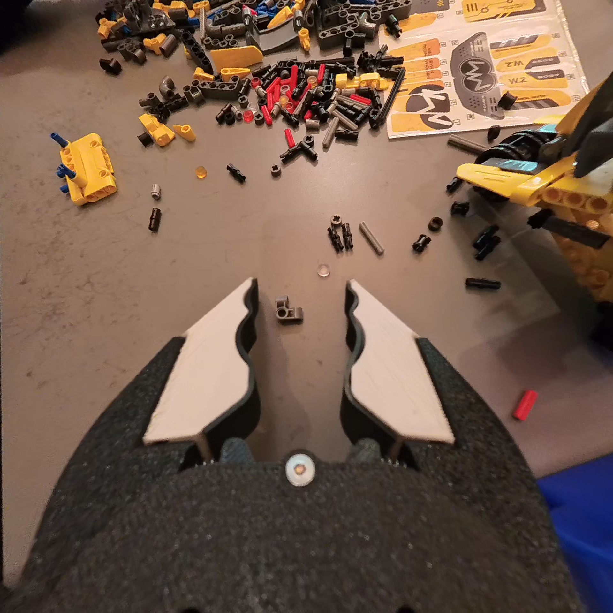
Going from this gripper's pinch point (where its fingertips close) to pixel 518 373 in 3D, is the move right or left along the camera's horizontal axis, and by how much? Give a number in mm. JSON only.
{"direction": "right", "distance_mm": 110}

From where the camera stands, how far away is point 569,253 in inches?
5.25

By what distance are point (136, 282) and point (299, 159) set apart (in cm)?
14.2

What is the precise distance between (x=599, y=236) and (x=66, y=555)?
19.5 centimetres

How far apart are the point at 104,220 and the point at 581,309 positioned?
1.014 ft

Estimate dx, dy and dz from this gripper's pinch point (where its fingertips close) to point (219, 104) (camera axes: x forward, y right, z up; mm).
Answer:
(53, -70, 147)

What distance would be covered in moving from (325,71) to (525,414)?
10.19 inches

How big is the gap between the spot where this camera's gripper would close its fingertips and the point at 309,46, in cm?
19.7

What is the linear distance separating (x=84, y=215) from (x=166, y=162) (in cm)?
7.3

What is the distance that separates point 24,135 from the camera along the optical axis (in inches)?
8.80

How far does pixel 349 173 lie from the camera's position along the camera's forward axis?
176 mm

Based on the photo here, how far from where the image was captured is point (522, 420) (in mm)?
125

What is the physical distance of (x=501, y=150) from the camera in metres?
0.134

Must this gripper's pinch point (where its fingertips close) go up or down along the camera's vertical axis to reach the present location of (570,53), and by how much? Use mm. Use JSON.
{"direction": "up", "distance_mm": 159}

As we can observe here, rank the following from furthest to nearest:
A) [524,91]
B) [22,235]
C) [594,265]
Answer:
[22,235], [524,91], [594,265]

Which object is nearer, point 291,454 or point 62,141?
point 291,454

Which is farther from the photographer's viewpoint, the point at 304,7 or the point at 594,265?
the point at 304,7

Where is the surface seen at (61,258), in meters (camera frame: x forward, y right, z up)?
(0.187, -0.178, 0.035)

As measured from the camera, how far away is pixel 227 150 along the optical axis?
193mm

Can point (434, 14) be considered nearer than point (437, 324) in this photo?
No

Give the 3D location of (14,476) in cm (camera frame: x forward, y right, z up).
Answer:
(15.2, -17.3, -10.0)

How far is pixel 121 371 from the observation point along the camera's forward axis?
160 millimetres

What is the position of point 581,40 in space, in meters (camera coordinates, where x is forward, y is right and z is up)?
(0.178, 0.191, 0.184)

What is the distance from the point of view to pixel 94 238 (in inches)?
7.41

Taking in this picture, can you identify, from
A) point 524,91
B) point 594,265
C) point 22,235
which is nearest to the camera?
point 594,265

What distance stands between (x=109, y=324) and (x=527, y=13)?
1.217 feet

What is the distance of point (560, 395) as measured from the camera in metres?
0.129
